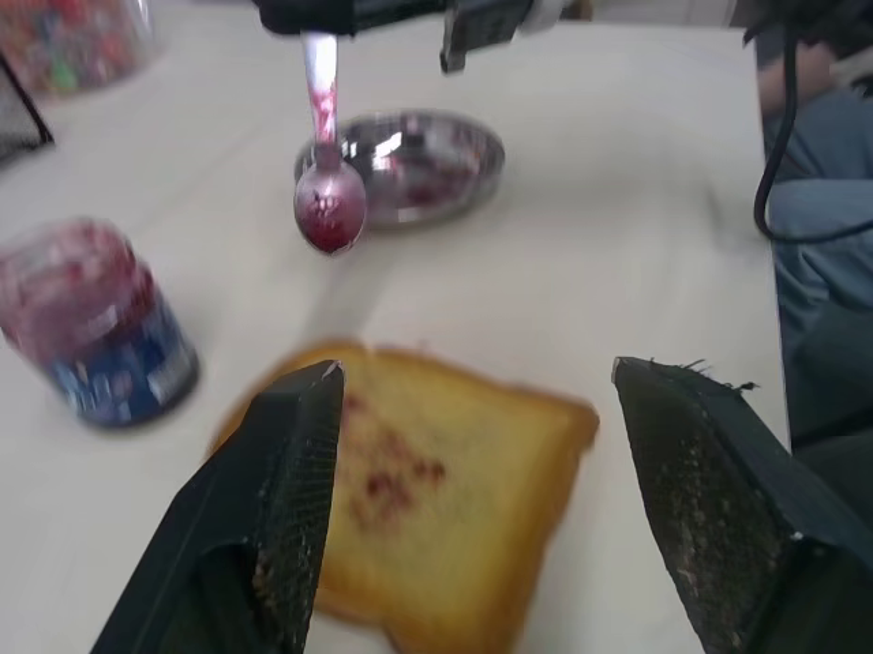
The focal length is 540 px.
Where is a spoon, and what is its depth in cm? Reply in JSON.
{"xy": [329, 196], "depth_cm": 21.7}
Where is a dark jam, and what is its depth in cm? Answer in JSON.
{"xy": [86, 314], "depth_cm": 19.8}
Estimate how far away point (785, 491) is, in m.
0.060
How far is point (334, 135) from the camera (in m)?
0.219
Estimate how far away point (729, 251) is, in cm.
30.4
